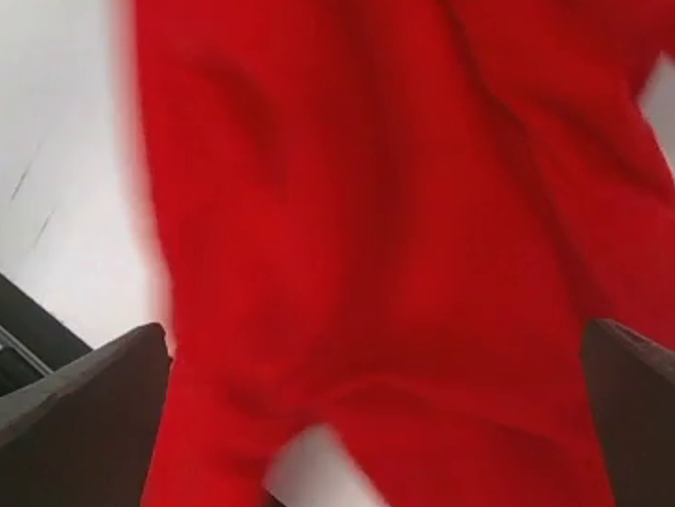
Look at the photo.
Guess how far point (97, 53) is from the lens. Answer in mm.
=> About 517 millimetres.
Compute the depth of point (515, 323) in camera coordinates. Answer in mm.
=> I'd estimate 322 millimetres.
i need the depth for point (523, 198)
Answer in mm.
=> Roughly 317 millimetres.
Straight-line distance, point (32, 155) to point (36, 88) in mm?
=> 51 millimetres
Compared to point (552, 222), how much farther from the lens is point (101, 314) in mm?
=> 157 millimetres farther.
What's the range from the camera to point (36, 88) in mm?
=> The camera is 539 millimetres from point (36, 88).
